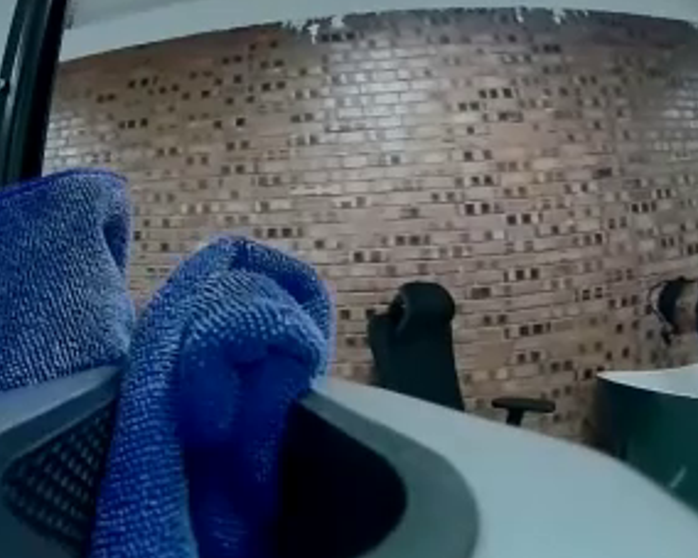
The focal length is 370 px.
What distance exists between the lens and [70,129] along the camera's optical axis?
1.37m

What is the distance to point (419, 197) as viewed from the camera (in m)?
1.54

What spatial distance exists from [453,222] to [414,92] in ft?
1.88

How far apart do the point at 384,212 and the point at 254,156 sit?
0.58 meters

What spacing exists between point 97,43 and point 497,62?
200.5cm

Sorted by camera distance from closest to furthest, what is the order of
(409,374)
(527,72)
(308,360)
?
(308,360) → (409,374) → (527,72)

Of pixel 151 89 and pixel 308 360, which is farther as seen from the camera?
pixel 151 89

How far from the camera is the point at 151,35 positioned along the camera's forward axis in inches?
55.50

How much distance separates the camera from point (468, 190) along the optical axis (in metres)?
1.57

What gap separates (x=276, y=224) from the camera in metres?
1.48

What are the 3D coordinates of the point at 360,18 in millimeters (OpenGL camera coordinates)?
(125, 1172, -1515)

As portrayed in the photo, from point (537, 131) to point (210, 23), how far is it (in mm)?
1588

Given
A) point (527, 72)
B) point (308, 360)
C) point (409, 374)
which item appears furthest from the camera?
point (527, 72)

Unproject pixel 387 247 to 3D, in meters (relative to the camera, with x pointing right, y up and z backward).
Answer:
(0.151, 0.122, -1.530)

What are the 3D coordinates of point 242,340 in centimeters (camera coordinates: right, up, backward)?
(-2.5, -1.5, -8.8)

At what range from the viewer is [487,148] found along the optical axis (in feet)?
5.17

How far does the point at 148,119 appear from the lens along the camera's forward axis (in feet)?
4.65

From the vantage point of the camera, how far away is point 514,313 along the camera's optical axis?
1588 mm

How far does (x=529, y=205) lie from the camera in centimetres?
159.5

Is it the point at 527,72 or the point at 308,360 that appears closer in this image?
the point at 308,360

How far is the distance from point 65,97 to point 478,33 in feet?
6.83

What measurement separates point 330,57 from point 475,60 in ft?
2.17
